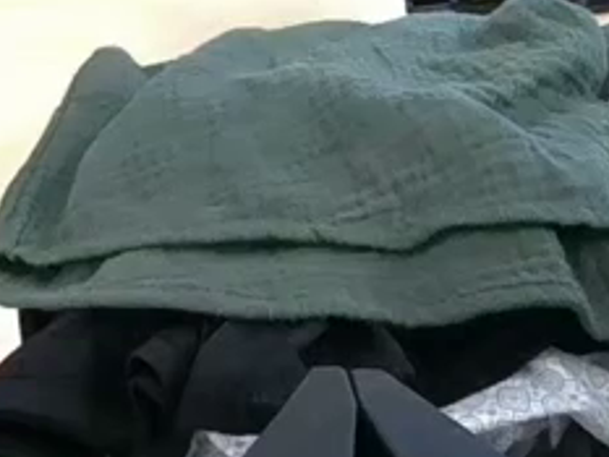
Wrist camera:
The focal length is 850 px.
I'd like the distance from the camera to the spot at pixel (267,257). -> The depth is 22.6 cm.
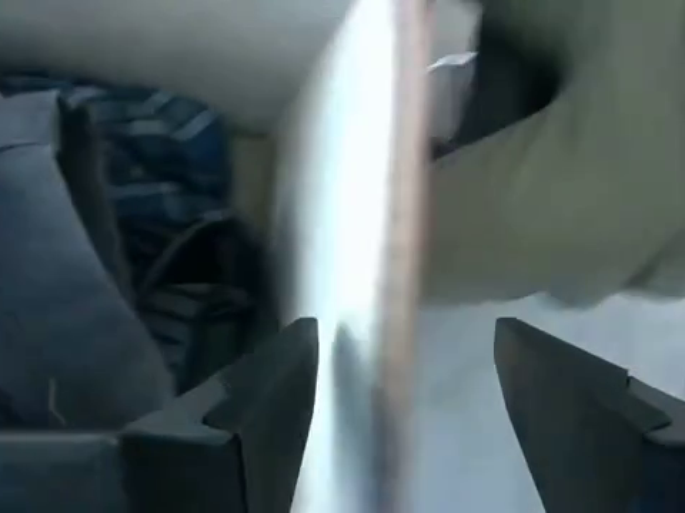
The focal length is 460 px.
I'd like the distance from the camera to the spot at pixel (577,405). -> The depth is 7.0 cm.
